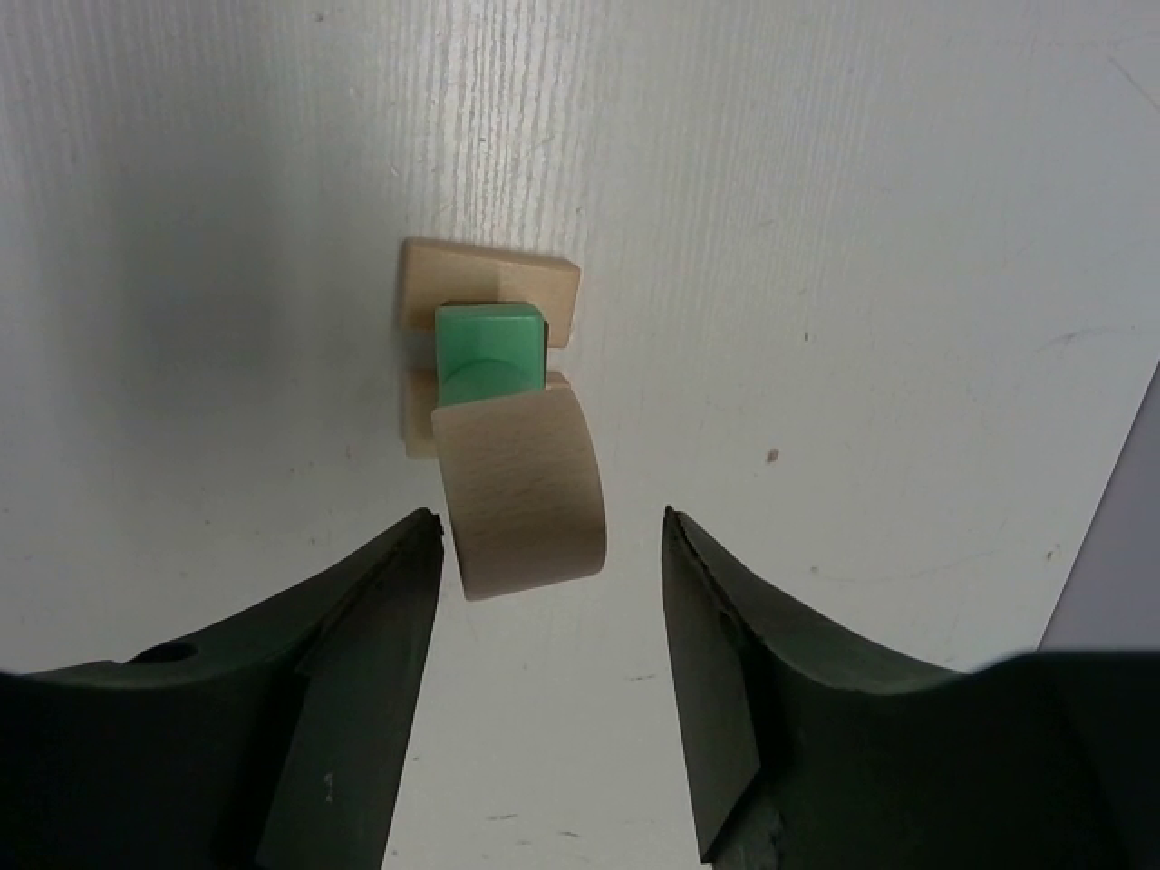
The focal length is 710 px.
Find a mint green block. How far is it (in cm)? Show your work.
Location: (490, 345)
Edges: (438, 355), (545, 352)
Apparent span = sqrt((545 - 438)**2 + (355 - 352)**2) = 107 px
Physical span ~ 3.1 cm
Distance = focal length * physical span / apparent span = 710 * 3.1 / 107 = 20.6 cm
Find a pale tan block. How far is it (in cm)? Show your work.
Location: (444, 272)
Edges: (400, 282), (573, 303)
Apparent span = sqrt((573 - 400)**2 + (303 - 282)**2) = 174 px
Physical span ~ 6.0 cm
Distance = focal length * physical span / apparent span = 710 * 6.0 / 174 = 24.5 cm
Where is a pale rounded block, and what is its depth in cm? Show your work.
Location: (517, 457)
Edges: (504, 397), (542, 584)
Apparent span = sqrt((542 - 504)**2 + (584 - 397)**2) = 191 px
Physical span ~ 3.9 cm
Distance = focal length * physical span / apparent span = 710 * 3.9 / 191 = 14.5 cm
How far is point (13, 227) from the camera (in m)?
0.211
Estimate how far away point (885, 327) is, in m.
0.309
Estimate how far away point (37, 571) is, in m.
0.252
